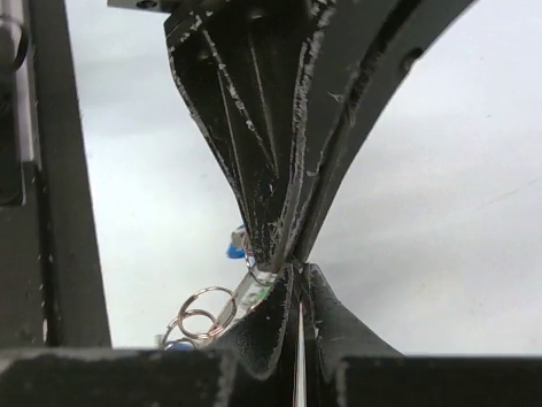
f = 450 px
Given the spot at (264, 107) and the spot at (427, 325), return the one farther from the camera.

spot at (427, 325)

Estimate the distance from the camera to the spot at (463, 232). (in metres) Leave out the unit.

0.416

What's the camera's distance to the spot at (138, 164)? (in metres) Leave out the unit.

0.416

What's the as-the-crow-flies distance from the spot at (481, 99) to the spot at (293, 37)? (in metres) Leave out the unit.

0.459

distance from the spot at (138, 164) to the spot at (427, 325)? (in metres) Leave out the unit.

0.291

How far does the camera sit from the spot at (293, 37)? (in metres) Leave out the unit.

0.122

How far away from the viewer does the spot at (410, 163) sit? (in metres) Leave out the unit.

0.450

Please tell me the depth of the spot at (481, 99) as seen from the camera. (in metres) Leave out the unit.

0.507

